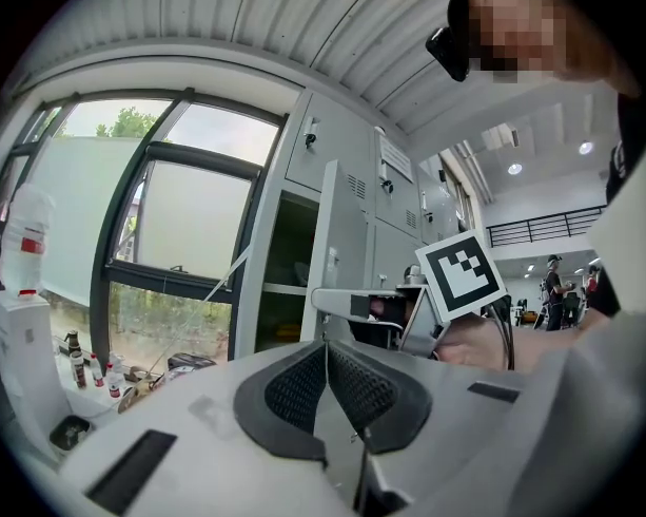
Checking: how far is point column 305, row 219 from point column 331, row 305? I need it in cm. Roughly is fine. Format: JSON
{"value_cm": 37}
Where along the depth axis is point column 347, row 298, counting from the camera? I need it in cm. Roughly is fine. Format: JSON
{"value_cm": 17}
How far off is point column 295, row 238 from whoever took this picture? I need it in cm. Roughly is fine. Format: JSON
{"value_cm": 69}
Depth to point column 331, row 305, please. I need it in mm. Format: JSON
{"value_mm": 177}
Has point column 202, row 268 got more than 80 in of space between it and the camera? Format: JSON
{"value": false}
